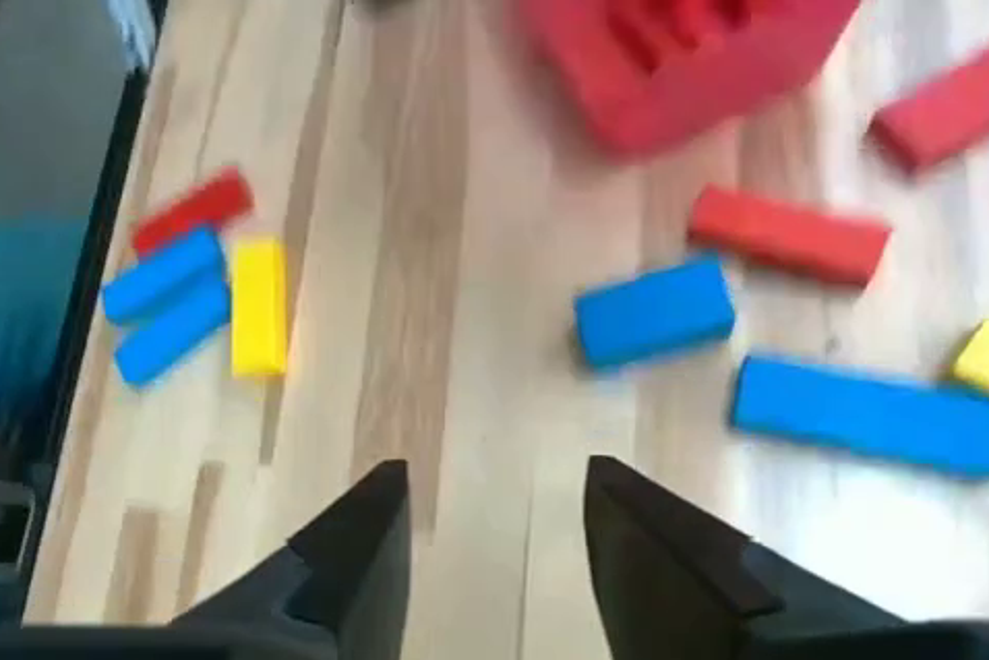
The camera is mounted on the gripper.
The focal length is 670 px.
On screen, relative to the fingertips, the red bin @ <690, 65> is higher.
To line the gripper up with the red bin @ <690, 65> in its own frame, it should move 3.7 inches right and 3.1 inches up.
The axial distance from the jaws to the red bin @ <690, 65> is 7.7 inches.
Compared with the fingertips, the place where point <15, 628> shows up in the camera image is lower.
